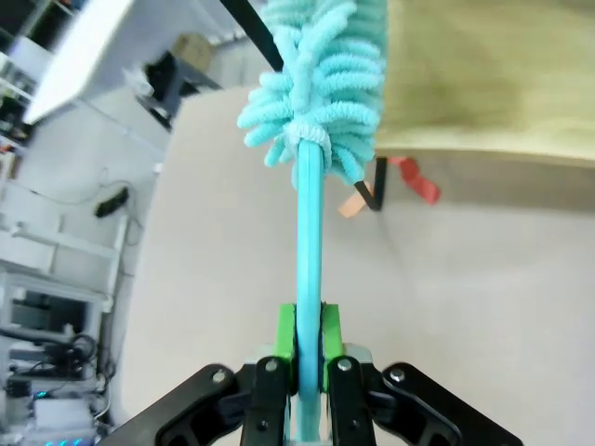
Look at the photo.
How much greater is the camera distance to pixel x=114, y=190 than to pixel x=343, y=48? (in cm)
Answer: by 189.1 cm
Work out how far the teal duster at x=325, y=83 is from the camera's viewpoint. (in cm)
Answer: I'd say 13.2 cm.
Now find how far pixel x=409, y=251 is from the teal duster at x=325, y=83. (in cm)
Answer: Approximately 28.1 cm.
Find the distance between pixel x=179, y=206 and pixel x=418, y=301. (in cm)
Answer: It comes to 39.4 cm.
